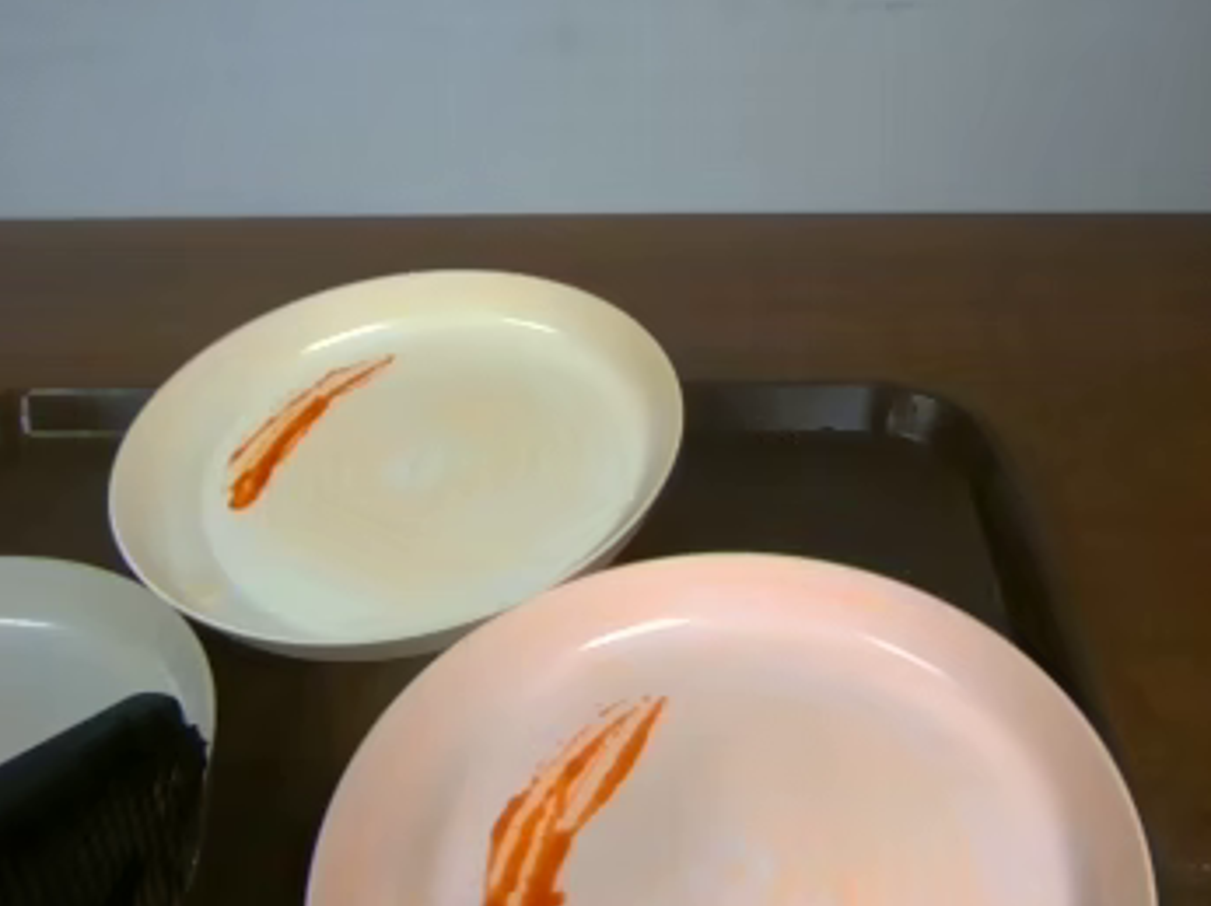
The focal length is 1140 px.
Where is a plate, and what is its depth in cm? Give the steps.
Position in the image: (733, 767)
Edges: (351, 766), (1114, 766)
Span in pixels = 1114 − 351 = 763 px
Actual span ≈ 18.4 cm
Distance = focal length × actual span / span in pixels = 1140 × 18.4 / 763 = 27.5 cm
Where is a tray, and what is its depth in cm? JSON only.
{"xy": [852, 473], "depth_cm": 41.6}
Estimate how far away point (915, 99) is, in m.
0.60
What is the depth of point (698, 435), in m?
0.44
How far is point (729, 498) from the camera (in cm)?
40.3
